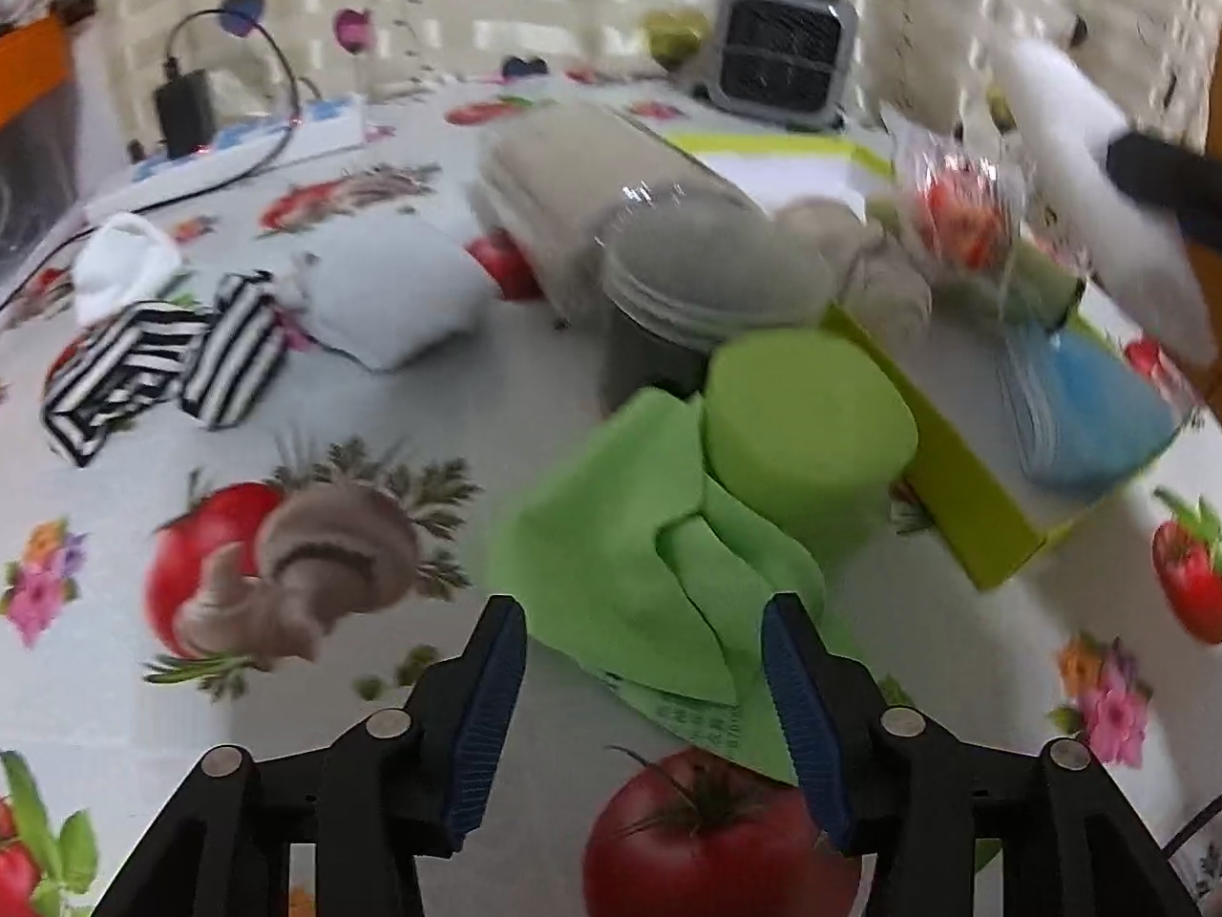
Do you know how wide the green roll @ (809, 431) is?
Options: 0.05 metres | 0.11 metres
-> 0.05 metres
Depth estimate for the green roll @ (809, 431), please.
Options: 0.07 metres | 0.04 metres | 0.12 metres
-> 0.12 metres
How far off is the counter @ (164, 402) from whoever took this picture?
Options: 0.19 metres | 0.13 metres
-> 0.19 metres
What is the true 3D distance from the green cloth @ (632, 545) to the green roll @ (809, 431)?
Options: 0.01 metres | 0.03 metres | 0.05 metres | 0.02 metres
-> 0.05 metres
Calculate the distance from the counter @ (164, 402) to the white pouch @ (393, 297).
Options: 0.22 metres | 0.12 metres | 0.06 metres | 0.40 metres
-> 0.12 metres
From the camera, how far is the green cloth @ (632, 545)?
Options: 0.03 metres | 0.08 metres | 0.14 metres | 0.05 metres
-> 0.14 metres
